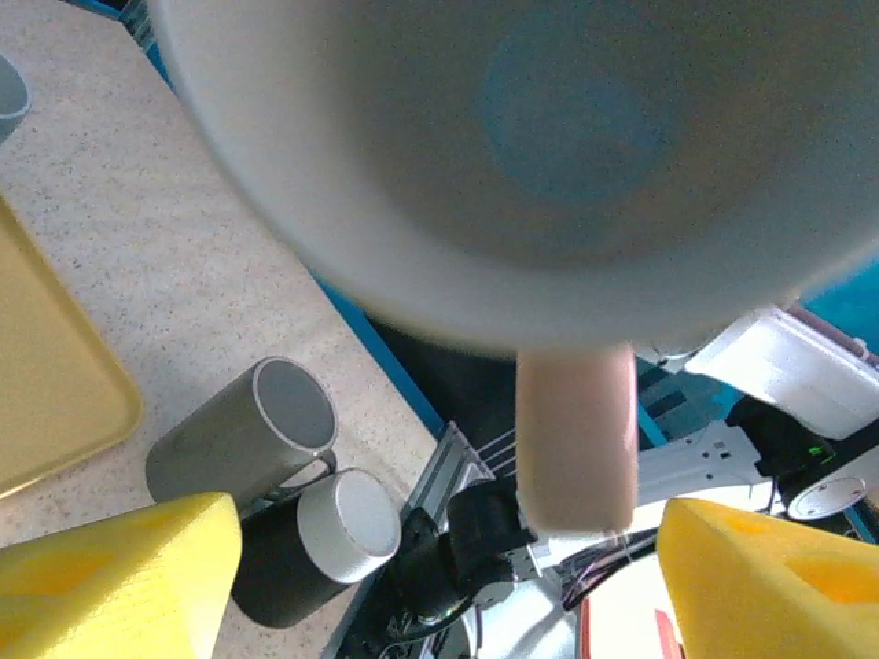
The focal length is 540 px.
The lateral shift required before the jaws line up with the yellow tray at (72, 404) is 0.25 m to the left.
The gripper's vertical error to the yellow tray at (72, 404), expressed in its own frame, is 0.13 m down.
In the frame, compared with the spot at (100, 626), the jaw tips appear higher.
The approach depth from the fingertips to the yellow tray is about 0.22 m.
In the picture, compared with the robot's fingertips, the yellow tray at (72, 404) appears higher.
